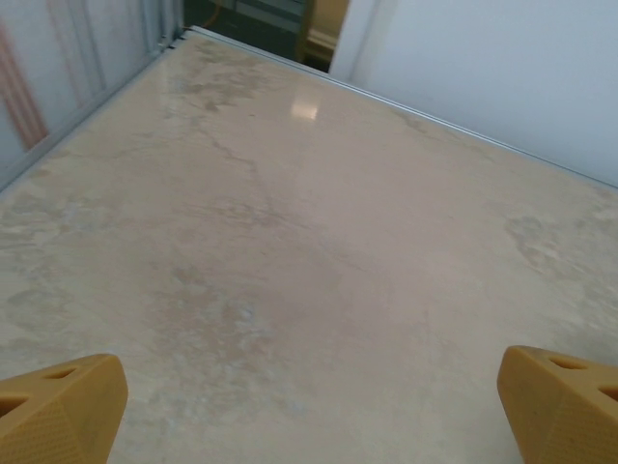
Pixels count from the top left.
- point (407, 360) camera depth: 30 cm.
- farther from viewpoint point (175, 383) vs point (359, 220): Point (359, 220).
- point (435, 245) ↔ point (407, 360) distance: 13 cm.
- point (461, 357) range from camera: 31 cm.
- point (346, 333) or point (435, 245) in front: Point (346, 333).
- range to point (236, 200): 36 cm.
